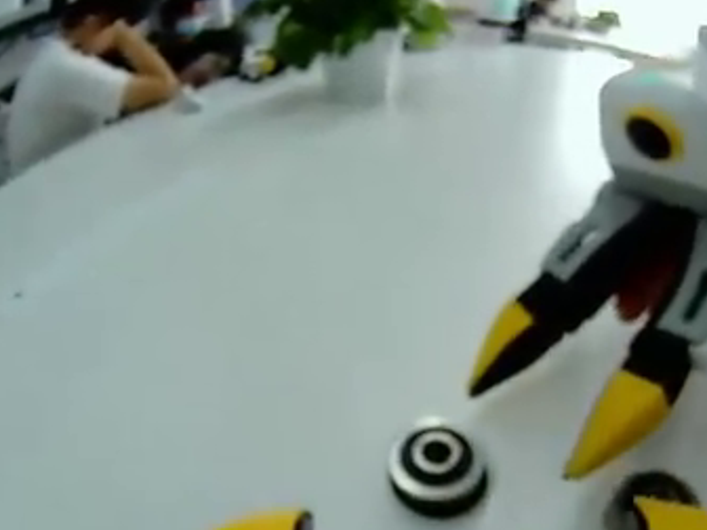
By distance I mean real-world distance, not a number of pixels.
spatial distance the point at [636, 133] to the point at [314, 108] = 0.660 metres.
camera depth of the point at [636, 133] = 0.149 metres.
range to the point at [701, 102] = 0.117 metres.
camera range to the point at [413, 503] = 0.162 metres.
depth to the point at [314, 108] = 0.745 metres.
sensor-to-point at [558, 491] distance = 0.163 metres.
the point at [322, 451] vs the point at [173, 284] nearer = The point at [322, 451].
